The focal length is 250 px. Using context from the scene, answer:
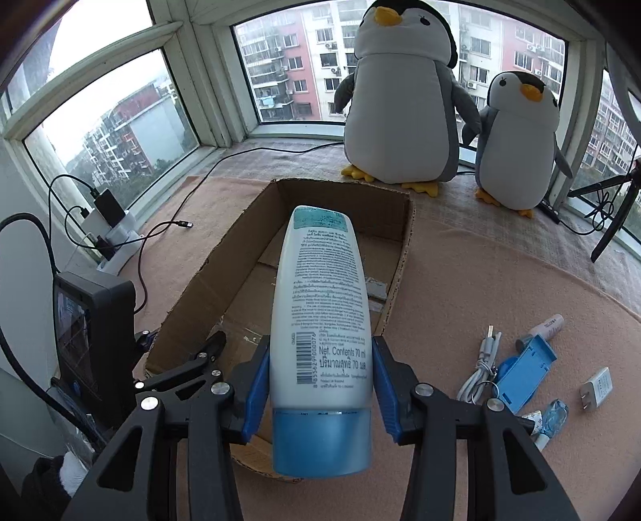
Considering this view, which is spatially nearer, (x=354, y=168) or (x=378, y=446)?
(x=378, y=446)

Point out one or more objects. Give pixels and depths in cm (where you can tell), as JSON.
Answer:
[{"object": "open brown cardboard box", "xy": [401, 256]}, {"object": "pale blue cap", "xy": [322, 443], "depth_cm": 7.7}]

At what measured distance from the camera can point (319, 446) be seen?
0.251 ft

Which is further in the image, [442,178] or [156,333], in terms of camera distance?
[442,178]

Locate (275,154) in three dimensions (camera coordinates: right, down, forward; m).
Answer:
(-0.096, -0.253, 0.453)

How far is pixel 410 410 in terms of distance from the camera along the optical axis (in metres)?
0.070

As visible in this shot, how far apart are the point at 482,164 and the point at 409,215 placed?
0.183m

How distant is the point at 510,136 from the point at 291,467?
386mm

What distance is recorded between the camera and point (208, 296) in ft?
0.750

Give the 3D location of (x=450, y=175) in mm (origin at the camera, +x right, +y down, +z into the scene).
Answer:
(188, -151, 306)

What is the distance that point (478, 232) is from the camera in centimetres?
27.3

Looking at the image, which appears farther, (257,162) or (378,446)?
(257,162)

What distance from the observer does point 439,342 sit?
0.207 metres

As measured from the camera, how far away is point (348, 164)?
0.390 metres

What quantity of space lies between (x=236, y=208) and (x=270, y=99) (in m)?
0.324

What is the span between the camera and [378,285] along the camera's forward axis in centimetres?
24.2

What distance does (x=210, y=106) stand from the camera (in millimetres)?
424

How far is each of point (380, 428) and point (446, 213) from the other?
0.273 m
